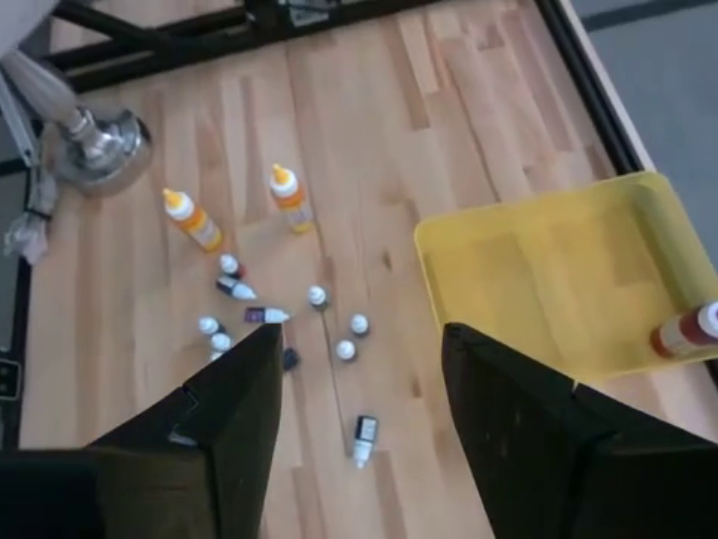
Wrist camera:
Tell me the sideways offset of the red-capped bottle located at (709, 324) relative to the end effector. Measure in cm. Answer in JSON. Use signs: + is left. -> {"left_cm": -30.3}
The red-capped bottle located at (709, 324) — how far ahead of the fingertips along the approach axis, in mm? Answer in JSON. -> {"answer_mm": 257}
